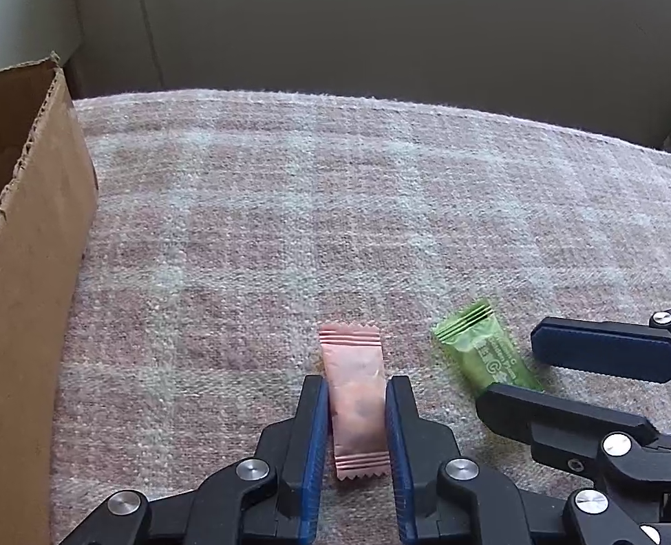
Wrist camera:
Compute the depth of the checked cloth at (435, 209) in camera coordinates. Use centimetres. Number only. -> 17.6
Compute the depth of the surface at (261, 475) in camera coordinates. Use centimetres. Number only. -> 7.6
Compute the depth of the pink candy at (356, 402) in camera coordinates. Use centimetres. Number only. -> 11.8
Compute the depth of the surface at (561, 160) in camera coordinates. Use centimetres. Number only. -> 21.3
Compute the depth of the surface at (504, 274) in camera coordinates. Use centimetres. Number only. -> 16.1
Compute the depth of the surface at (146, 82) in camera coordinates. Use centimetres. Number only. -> 55.1
